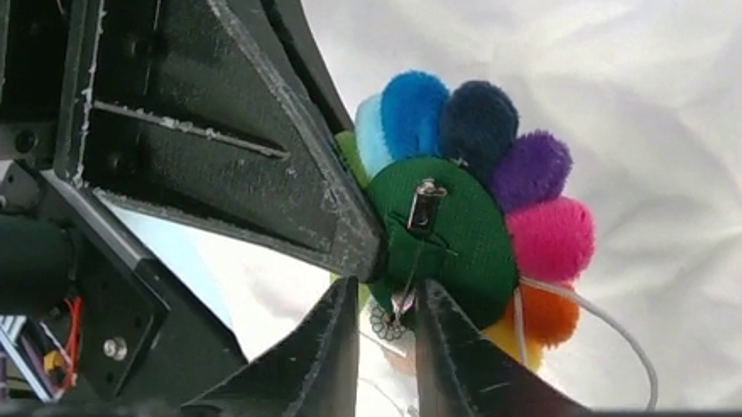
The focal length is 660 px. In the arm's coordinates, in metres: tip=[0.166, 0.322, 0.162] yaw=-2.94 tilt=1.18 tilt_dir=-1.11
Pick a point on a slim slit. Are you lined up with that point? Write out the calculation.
Slim slit: at (387, 301)
Going straight down, the gripper lands at: (577, 324)
Error right in the image ~ -0.003 m
Error up in the image ~ -0.001 m
Image right, in the arm's axes = (cos(yaw), sin(yaw)) = (cos(-2.94), sin(-2.94)) = (-0.980, -0.200)
Image up, in the arm's axes = (-sin(yaw), cos(yaw)) = (0.200, -0.980)
Move = error right * image right + error up * image up = -0.003 * (-0.980, -0.200) + (-0.001) * (0.200, -0.980) = (0.003, 0.002) m
Target = tip + move = (0.166, 0.322) + (0.003, 0.002) = (0.169, 0.324) m
Distance to move = sqrt(0.003**2 + 0.002**2) = 0.004 m
Lined up (within 0.02 m)? 0.004 < 0.02, so yes
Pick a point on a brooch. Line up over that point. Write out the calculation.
Brooch: at (465, 233)
Going straight down, the gripper lands at: (577, 324)
Error right in the image ~ 0.020 m (measured parallel to the ground, though from here the point appears left of the landing spot)
Error up in the image ~ 0.012 m
Image right, in the arm's axes = (cos(yaw), sin(yaw)) = (cos(-2.94), sin(-2.94)) = (-0.980, -0.200)
Image up, in the arm's axes = (-sin(yaw), cos(yaw)) = (0.200, -0.980)
Move = error right * image right + error up * image up = 0.020 * (-0.980, -0.200) + 0.012 * (0.200, -0.980) = (-0.017, -0.016) m
Target = tip + move = (0.166, 0.322) + (-0.017, -0.016) = (0.149, 0.306) m
Distance to move = sqrt((-0.017)**2 + (-0.016)**2) = 0.023 m
Lined up before moving (within 0.02 m)? 0.023 >= 0.02, so no
